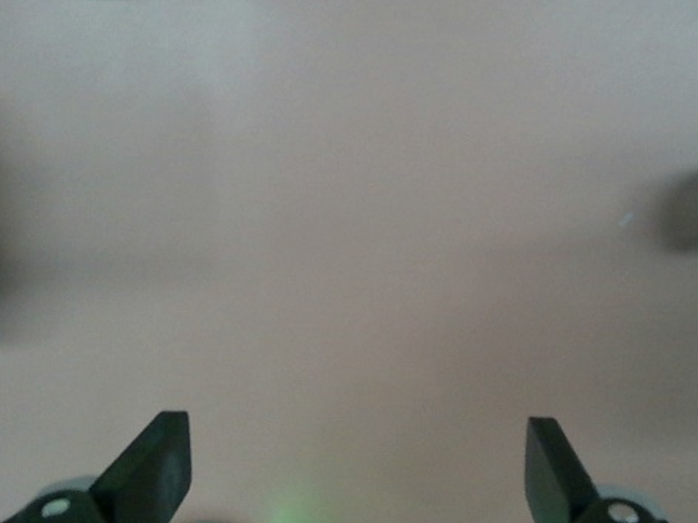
Distance, the surface at [514, 286] to the surface at [208, 220]? Answer in a sentence.
=> The segment joining the surface at [514, 286] and the surface at [208, 220] has a length of 31.9 cm.
The surface at [174, 195] closer than 40 cm to the lens? True or false?
=> false
From where the camera sits, does the surface at [411, 22] lie nearer than the surface at [396, 326]? True or false?
=> true
Can you measure the surface at [174, 195] to the surface at [411, 22]? Answer in a sentence.
=> The straight-line distance between the surface at [174, 195] and the surface at [411, 22] is 28.6 cm.
